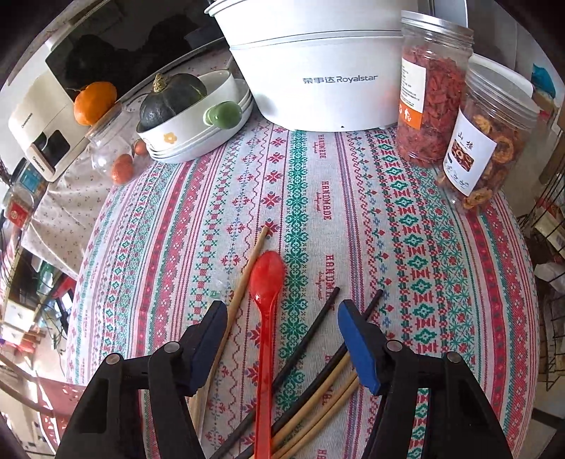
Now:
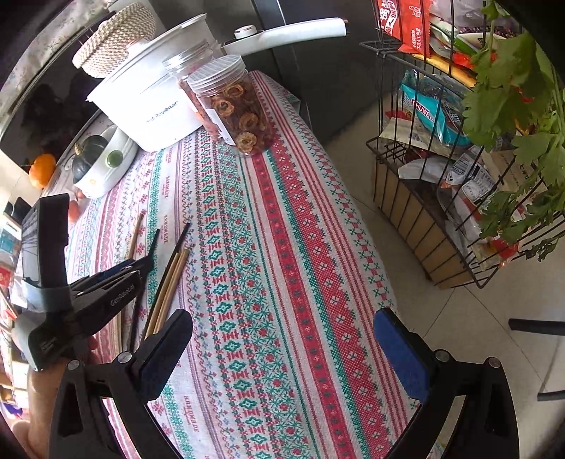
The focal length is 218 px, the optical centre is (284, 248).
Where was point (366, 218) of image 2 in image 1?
hidden
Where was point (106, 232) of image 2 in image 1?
[177, 225]
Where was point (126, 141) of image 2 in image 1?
[242, 98]
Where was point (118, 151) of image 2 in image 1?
[236, 107]
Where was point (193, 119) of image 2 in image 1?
[376, 112]
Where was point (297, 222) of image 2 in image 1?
[513, 337]
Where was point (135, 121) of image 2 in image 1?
[293, 70]
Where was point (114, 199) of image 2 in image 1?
[201, 176]
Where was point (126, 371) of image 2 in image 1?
on the gripper
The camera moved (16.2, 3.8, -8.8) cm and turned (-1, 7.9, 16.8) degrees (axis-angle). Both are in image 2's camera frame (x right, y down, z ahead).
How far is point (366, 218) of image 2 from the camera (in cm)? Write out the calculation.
Same point in image 1: hidden, so can't triangulate
Depth ≈ 49.4 cm
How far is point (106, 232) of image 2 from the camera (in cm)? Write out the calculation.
Same point in image 1: (177, 225)
Lens distortion: too large to triangulate
Depth ≈ 28.0 cm
